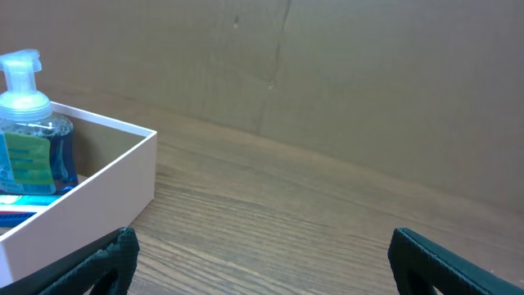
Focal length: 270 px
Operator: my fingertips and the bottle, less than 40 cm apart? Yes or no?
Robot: Yes.
